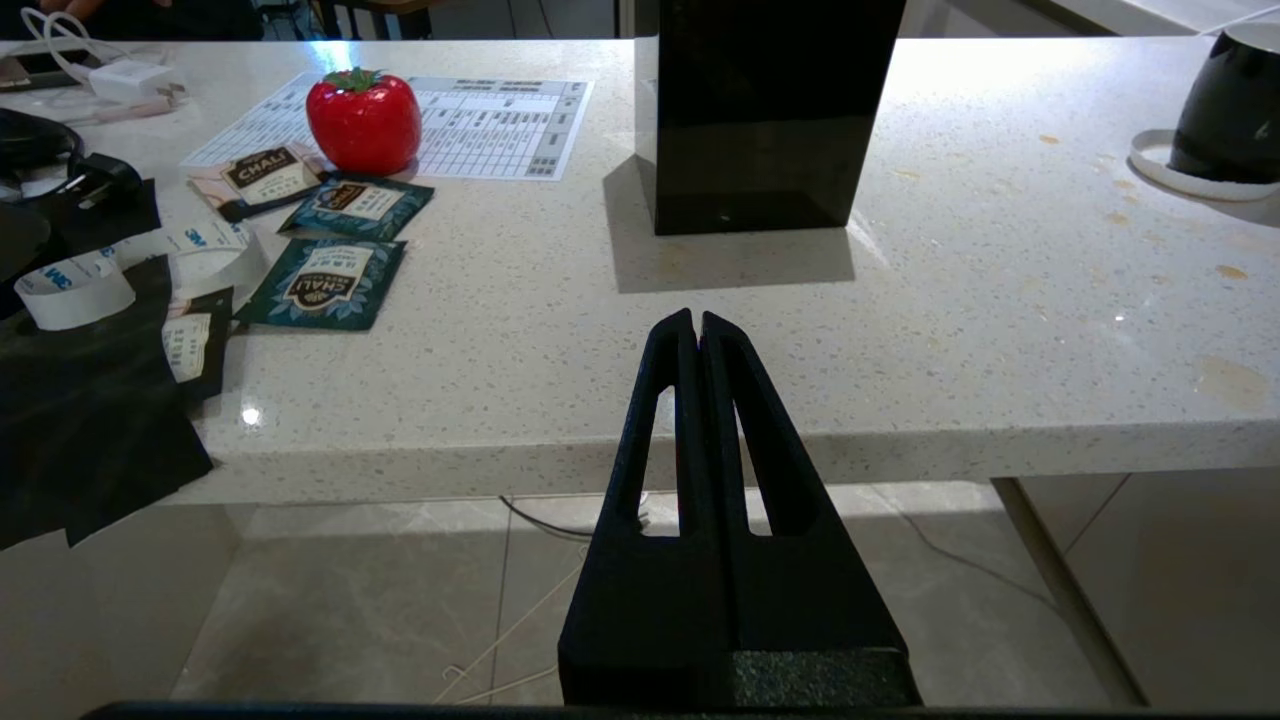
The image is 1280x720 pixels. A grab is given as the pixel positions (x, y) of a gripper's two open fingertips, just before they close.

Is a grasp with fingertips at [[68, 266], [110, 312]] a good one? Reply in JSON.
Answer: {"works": true}

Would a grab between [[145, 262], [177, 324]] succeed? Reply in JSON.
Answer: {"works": false, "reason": "misses"}

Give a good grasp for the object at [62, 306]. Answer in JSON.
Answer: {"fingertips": [[1, 287], [159, 285]]}

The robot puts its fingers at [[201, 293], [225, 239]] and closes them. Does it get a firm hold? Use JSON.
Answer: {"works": false, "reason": "slips"}

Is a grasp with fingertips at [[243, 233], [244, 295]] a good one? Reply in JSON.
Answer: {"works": true}

